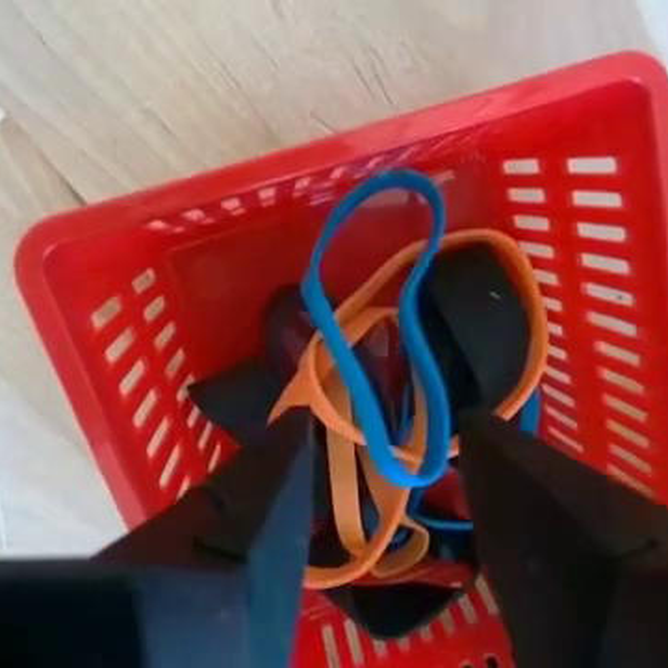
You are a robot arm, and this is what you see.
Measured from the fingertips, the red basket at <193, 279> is 2.8 in away.
